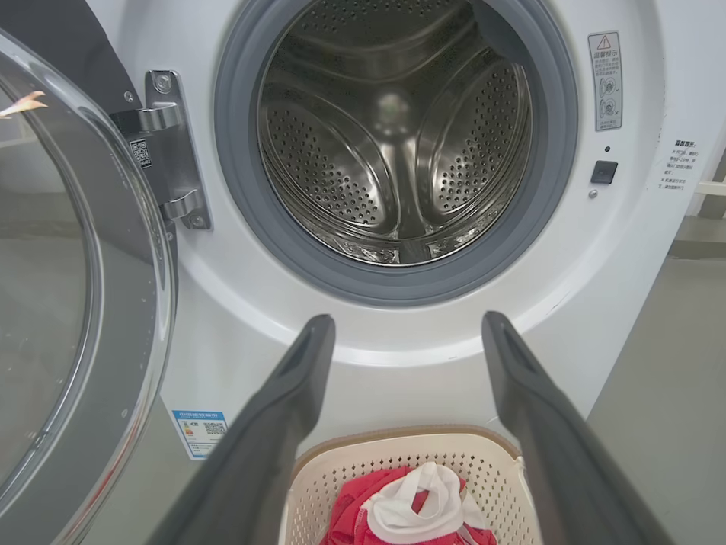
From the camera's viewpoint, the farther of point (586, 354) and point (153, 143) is point (586, 354).
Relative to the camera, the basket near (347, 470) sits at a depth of 48.5 cm.
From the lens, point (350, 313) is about 44.5 cm away.
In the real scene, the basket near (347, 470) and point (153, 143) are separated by 42.4 cm, point to point.
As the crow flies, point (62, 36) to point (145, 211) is 12.7 cm.
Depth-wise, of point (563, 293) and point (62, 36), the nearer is point (62, 36).
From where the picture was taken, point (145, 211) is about 21.0 cm away.
